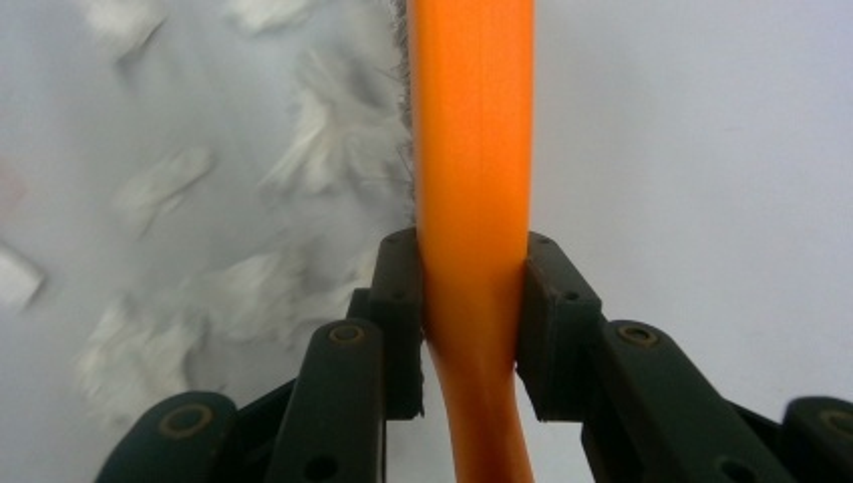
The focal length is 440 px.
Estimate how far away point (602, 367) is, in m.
0.07
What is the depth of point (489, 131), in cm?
8.2
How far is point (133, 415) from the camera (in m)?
0.17
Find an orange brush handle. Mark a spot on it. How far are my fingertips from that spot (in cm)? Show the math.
Where the fingertips would meet: at (460, 266), depth ≈ 11.2 cm
Orange brush handle: at (471, 35), depth ≈ 7.8 cm
Forward = object depth − fingertip depth = 7.8 − 11.2 = -3.4 cm
Right of the fingertips ≈ -0.1 cm
Down from the fingertips ≈ -4.3 cm
Straight-line distance = √(forward² + right² + down²) = √((-3.4)² + (-0.1)² + (-4.3)²) = 5.5 cm
